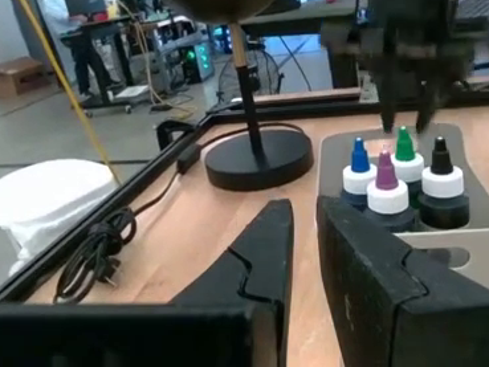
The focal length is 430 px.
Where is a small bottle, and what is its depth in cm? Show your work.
Position in the image: (444, 202)
Opposite edges: (424, 185), (463, 181)
Size in pixels = √((463 − 424)² + (185 − 181)²) = 39 px
Actual size ≈ 2.7 cm
Distance from the camera = focal length × actual size ÷ size in pixels = 430 × 2.7 ÷ 39 = 29.8 cm
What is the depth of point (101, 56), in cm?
422.1
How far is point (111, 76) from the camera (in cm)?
433.5
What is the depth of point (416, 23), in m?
0.34
